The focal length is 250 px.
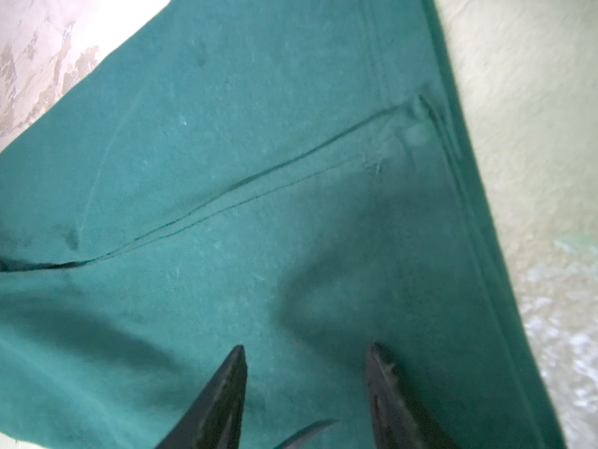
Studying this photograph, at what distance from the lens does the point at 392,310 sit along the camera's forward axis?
0.303ft

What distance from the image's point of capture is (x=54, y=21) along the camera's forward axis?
0.238m

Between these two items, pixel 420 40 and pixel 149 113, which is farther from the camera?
pixel 149 113

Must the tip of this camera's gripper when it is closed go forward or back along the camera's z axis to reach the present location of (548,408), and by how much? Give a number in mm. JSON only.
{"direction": "back", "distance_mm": 21}

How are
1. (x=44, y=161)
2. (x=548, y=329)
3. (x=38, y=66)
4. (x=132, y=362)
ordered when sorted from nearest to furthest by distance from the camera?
1. (x=548, y=329)
2. (x=132, y=362)
3. (x=44, y=161)
4. (x=38, y=66)

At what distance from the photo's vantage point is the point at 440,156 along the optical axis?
0.086 meters

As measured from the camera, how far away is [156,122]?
0.145m

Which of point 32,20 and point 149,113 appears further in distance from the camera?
point 32,20

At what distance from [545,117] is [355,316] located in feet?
0.292

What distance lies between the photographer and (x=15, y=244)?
0.225m

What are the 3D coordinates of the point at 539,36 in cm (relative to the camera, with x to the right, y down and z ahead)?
(7.8, -5.7, 7.8)

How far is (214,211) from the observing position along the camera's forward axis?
124mm

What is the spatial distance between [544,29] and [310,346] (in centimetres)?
13.4

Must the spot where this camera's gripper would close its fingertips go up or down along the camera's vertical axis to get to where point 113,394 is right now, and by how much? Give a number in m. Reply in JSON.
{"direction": "down", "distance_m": 0.039}

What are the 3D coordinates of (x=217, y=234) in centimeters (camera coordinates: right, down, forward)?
(-3.9, 0.4, 12.4)

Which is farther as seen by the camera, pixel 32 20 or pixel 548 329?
pixel 32 20

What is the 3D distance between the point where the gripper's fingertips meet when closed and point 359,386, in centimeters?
2.4

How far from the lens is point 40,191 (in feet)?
0.706

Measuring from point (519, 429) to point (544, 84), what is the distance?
102 mm

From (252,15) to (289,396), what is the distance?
162 mm

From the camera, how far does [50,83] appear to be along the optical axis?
9.25 inches

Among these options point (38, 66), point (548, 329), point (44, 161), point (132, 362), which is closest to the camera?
point (548, 329)

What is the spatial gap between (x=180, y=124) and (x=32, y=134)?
198 mm

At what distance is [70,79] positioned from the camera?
0.217 metres

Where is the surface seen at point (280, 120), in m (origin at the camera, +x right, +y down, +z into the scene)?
(-0.008, -0.042, 0.109)

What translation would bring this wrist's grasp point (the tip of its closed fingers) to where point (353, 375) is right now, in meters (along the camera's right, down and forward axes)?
(0.020, 0.006, 0.004)

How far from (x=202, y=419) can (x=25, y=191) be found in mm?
284
